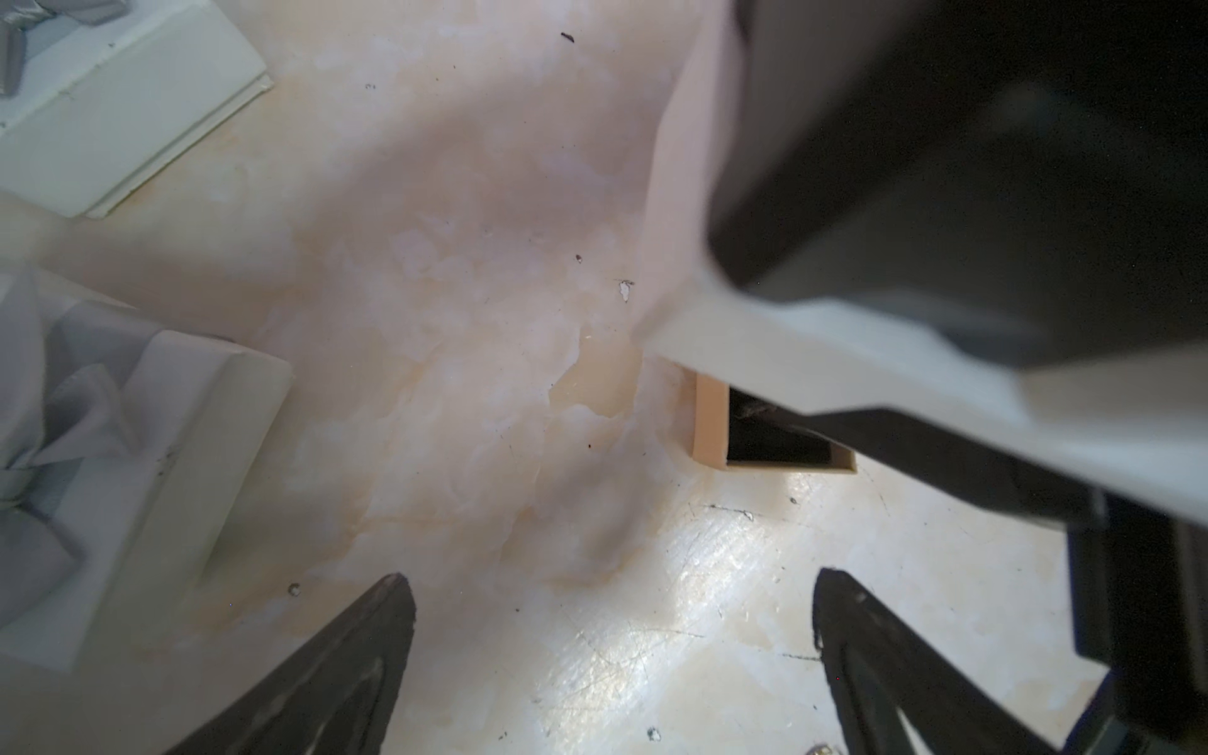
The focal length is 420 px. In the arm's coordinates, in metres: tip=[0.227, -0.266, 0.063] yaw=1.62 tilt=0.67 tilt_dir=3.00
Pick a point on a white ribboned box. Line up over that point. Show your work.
White ribboned box: pixel (132, 85)
Going straight down, the gripper lands at: (587, 544)
Gap right in the image ≈ -0.134 m
Gap up in the image ≈ 0.128 m
Image right, in the arm's axes = (cos(yaw), sin(yaw)) = (cos(1.62), sin(1.62)) = (-0.049, 0.999)
Image up, in the arm's axes = (-sin(yaw), cos(yaw)) = (-0.999, -0.049)
Move = gap right * image right + gap up * image up = -0.134 * (-0.049, 0.999) + 0.128 * (-0.999, -0.049) = (-0.121, -0.140) m
Target = tip + move = (0.227, -0.266) + (-0.121, -0.140) = (0.106, -0.406) m
Length of the move = sqrt((-0.121)^2 + (-0.140)^2) = 0.185 m
Lined up already (within 0.02 m)? 0.185 >= 0.02, so no
